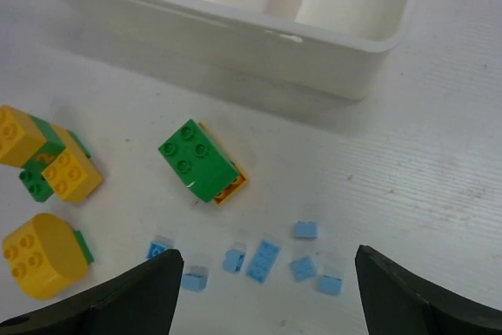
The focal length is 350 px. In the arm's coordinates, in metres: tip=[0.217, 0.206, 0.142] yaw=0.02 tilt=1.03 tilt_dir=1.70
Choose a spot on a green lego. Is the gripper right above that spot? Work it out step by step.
Green lego: at (202, 164)
Spot straight below the gripper: (301, 258)
Error right in the picture ≈ -0.058 m
Error up in the picture ≈ 0.061 m
Picture right, in the arm's axes = (cos(yaw), sin(yaw)) = (cos(0.02), sin(0.02)) = (1.000, 0.020)
Picture up, in the arm's axes = (-sin(yaw), cos(yaw)) = (-0.020, 1.000)
Move = error right × picture right + error up × picture up = -0.058 × (1.000, 0.020) + 0.061 × (-0.020, 1.000) = (-0.059, 0.060) m
Target = tip + move = (0.217, 0.206) + (-0.059, 0.060) = (0.158, 0.266) m
Length of the move = √((-0.059)² + 0.060²) = 0.084 m
Lined up (within 0.02 m)? 0.084 ≥ 0.02, so no
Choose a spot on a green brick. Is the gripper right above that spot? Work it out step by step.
Green brick: at (53, 148)
Spot straight below the gripper: (301, 258)
Error right in the picture ≈ -0.192 m
Error up in the picture ≈ 0.089 m
Picture right, in the arm's axes = (cos(yaw), sin(yaw)) = (cos(0.02), sin(0.02)) = (1.000, 0.020)
Picture up, in the arm's axes = (-sin(yaw), cos(yaw)) = (-0.020, 1.000)
Move = error right × picture right + error up × picture up = -0.192 × (1.000, 0.020) + 0.089 × (-0.020, 1.000) = (-0.194, 0.085) m
Target = tip + move = (0.217, 0.206) + (-0.194, 0.085) = (0.023, 0.291) m
Length of the move = √((-0.194)² + 0.085²) = 0.212 m
Lined up (within 0.02 m)? 0.212 ≥ 0.02, so no
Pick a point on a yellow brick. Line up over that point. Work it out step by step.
Yellow brick: at (22, 138)
Spot straight below the gripper: (301, 258)
Error right in the picture ≈ -0.191 m
Error up in the picture ≈ 0.087 m
Picture right, in the arm's axes = (cos(yaw), sin(yaw)) = (cos(0.02), sin(0.02)) = (1.000, 0.020)
Picture up, in the arm's axes = (-sin(yaw), cos(yaw)) = (-0.020, 1.000)
Move = error right × picture right + error up × picture up = -0.191 × (1.000, 0.020) + 0.087 × (-0.020, 1.000) = (-0.193, 0.083) m
Target = tip + move = (0.217, 0.206) + (-0.193, 0.083) = (0.024, 0.289) m
Length of the move = √((-0.193)² + 0.083²) = 0.210 m
Lined up before the move (within 0.02 m)? 0.210 ≥ 0.02, so no
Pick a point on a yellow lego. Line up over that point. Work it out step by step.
Yellow lego: at (47, 254)
Spot straight below the gripper: (301, 258)
Error right in the picture ≈ -0.187 m
Error up in the picture ≈ 0.005 m
Picture right, in the arm's axes = (cos(yaw), sin(yaw)) = (cos(0.02), sin(0.02)) = (1.000, 0.020)
Picture up, in the arm's axes = (-sin(yaw), cos(yaw)) = (-0.020, 1.000)
Move = error right × picture right + error up × picture up = -0.187 × (1.000, 0.020) + 0.005 × (-0.020, 1.000) = (-0.187, 0.001) m
Target = tip + move = (0.217, 0.206) + (-0.187, 0.001) = (0.030, 0.207) m
Length of the move = √((-0.187)² + 0.001²) = 0.187 m
Lined up before the move (within 0.02 m)? 0.187 ≥ 0.02, so no
